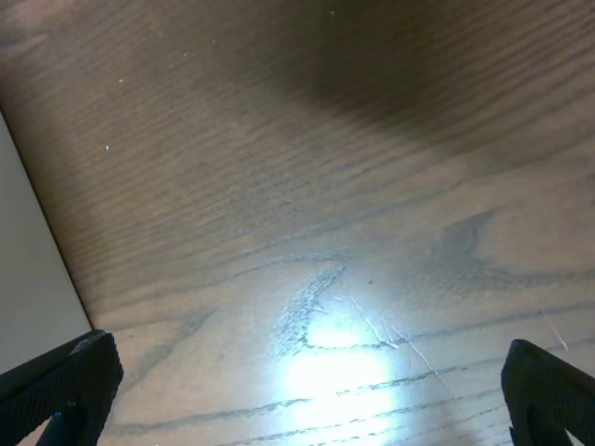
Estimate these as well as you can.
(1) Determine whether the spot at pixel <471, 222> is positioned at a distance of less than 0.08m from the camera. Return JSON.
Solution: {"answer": false}
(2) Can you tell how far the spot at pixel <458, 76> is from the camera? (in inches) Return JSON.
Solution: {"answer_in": 7.5}
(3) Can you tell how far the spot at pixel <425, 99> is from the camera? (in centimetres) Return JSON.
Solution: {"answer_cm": 19.4}
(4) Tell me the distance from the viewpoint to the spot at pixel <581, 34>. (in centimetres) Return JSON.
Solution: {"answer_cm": 17.7}
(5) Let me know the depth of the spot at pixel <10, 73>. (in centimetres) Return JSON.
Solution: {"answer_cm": 23.8}
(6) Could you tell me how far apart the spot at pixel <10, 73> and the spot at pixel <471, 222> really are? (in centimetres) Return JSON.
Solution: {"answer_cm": 27.3}
